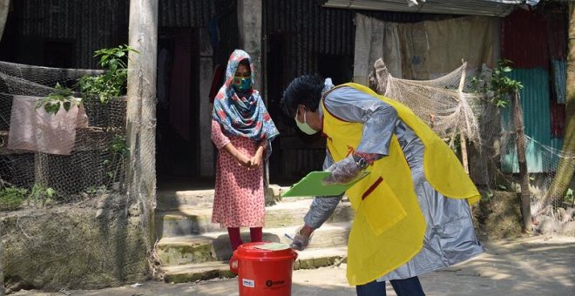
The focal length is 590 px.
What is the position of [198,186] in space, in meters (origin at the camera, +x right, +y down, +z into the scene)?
(-1.11, 0.48, 7.38)

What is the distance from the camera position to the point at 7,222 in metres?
4.58

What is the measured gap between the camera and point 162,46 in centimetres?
927

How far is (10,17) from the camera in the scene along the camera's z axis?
805 centimetres

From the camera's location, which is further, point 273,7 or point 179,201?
point 273,7

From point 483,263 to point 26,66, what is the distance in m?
4.43

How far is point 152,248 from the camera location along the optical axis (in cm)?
522

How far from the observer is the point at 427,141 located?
2.68m

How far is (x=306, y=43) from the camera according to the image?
29.8 feet

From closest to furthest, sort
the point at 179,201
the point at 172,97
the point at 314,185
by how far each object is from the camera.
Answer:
the point at 314,185
the point at 179,201
the point at 172,97

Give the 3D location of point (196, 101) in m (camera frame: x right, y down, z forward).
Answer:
(-1.40, -0.71, 9.09)

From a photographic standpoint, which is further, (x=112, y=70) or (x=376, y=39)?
(x=376, y=39)

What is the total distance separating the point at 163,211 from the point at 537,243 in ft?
13.9

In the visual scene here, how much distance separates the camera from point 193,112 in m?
9.24

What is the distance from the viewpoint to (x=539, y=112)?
871cm

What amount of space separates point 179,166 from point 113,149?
4.56 m

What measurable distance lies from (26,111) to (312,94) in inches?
113

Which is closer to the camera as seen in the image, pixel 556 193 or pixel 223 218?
pixel 223 218

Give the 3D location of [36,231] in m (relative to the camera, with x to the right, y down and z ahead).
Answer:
(-1.98, 0.66, 4.67)

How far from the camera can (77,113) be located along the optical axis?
15.7 ft

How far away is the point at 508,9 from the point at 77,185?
592cm

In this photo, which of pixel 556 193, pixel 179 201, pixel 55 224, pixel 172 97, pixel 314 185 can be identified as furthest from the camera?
pixel 172 97

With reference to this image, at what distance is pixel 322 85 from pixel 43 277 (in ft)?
10.2
